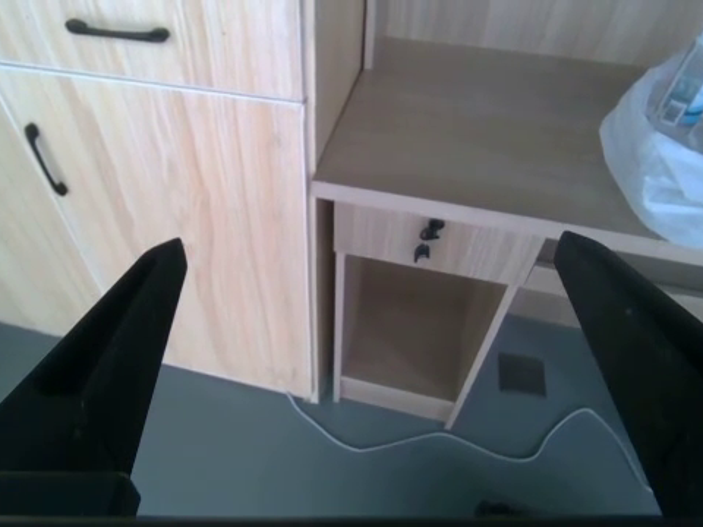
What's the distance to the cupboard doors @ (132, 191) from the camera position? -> 64.6 cm, roughly.
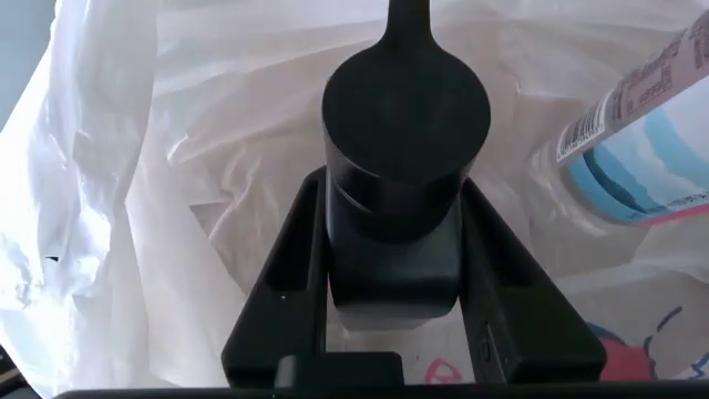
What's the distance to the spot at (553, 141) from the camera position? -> 18.3 cm, roughly.
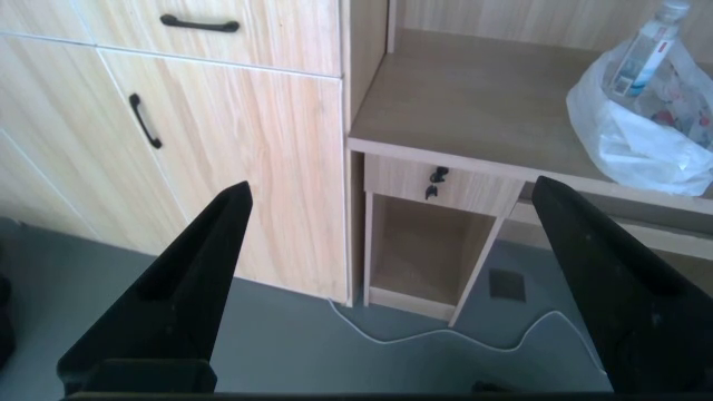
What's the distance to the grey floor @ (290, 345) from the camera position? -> 95.9 cm, roughly.
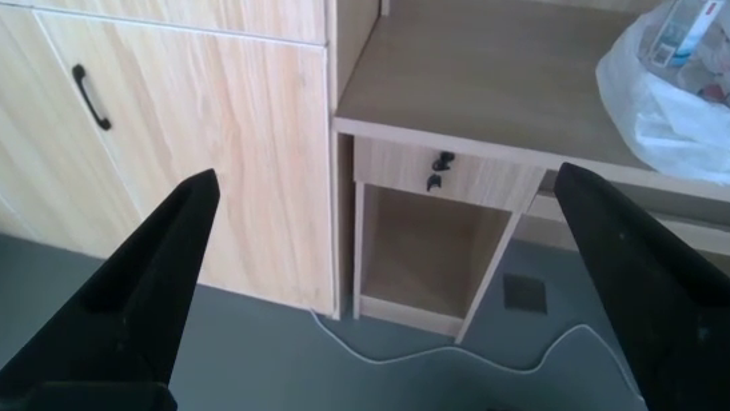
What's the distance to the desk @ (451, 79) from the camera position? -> 64.7 cm, roughly.
